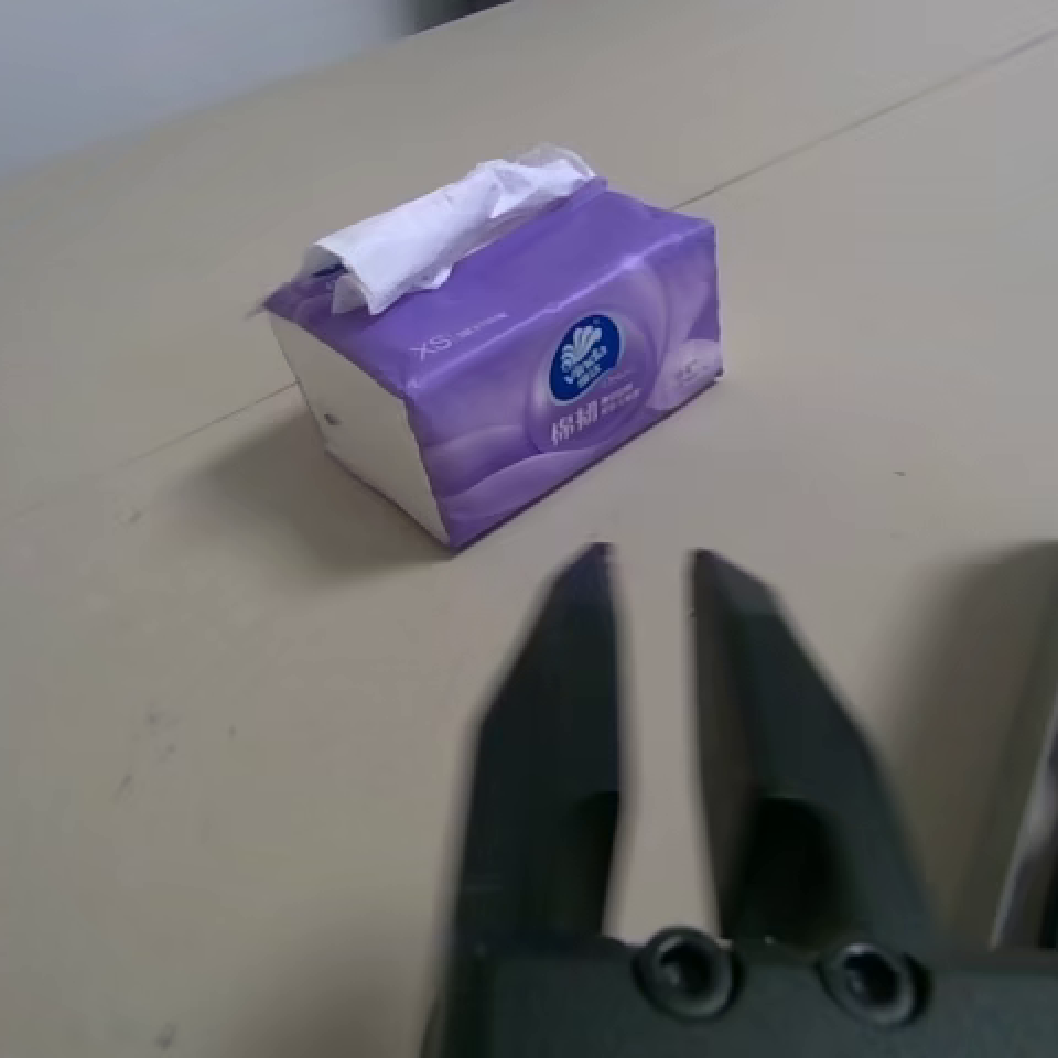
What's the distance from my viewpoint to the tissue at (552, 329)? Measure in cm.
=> 24.5 centimeters.
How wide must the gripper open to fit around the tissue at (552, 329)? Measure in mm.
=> About 95 millimeters, judging by the image.
